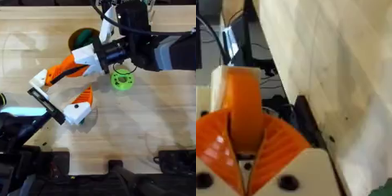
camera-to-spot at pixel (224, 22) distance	191 centimetres
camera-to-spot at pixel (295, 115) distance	53 centimetres
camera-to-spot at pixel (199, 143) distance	16 centimetres
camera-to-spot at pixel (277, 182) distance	14 centimetres
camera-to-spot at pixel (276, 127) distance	17 centimetres
